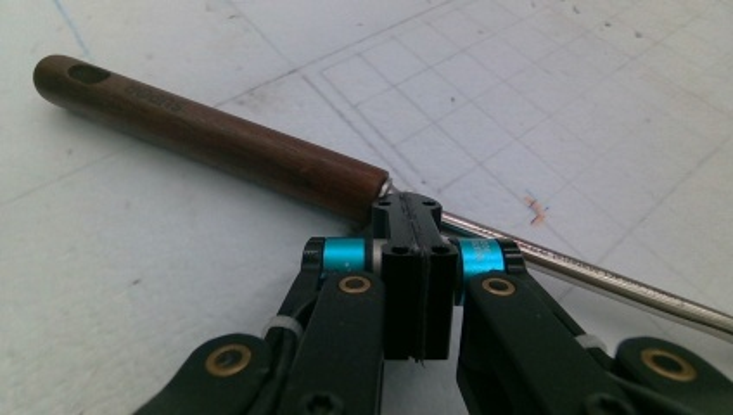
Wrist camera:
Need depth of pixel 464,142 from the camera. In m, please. 0.135 m
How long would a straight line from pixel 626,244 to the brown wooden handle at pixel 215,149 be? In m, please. 0.131 m
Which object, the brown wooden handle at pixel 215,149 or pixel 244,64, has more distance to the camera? Pixel 244,64
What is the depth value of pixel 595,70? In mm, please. 159 mm
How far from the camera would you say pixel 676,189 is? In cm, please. 12.8 cm
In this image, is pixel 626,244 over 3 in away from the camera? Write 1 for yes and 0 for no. 1
